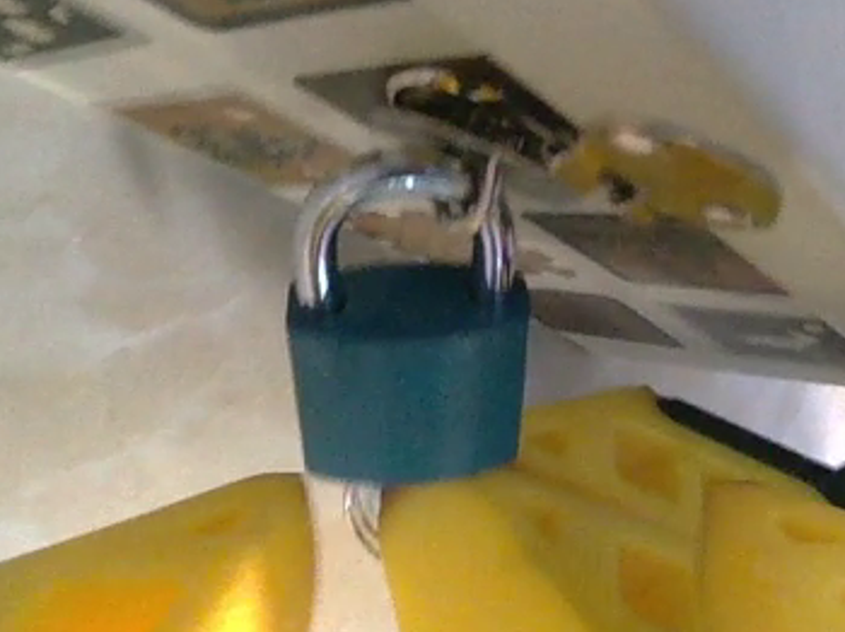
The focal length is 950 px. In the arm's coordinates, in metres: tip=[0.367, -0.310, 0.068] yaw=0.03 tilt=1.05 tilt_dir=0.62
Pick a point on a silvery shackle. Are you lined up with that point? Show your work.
Silvery shackle: at (317, 242)
Going straight down, the gripper lands at: (192, 454)
Gap right in the image ≈ -0.012 m (measured in the arm's xy plane; from this camera angle, the point appears right of the landing spot)
Gap up in the image ≈ 0.028 m
Image right, in the arm's axes = (cos(yaw), sin(yaw)) = (cos(0.03), sin(0.03)) = (1.000, 0.030)
Image up, in the arm's axes = (-sin(yaw), cos(yaw)) = (-0.030, 1.000)
Move = gap right × image right + gap up × image up = -0.012 × (1.000, 0.030) + 0.028 × (-0.030, 1.000) = (-0.013, 0.028) m
Target = tip + move = (0.367, -0.310) + (-0.013, 0.028) = (0.354, -0.282) m
Distance to move = √((-0.013)² + 0.028²) = 0.031 m
Lined up (within 0.02 m)? 0.031 ≥ 0.02, so no
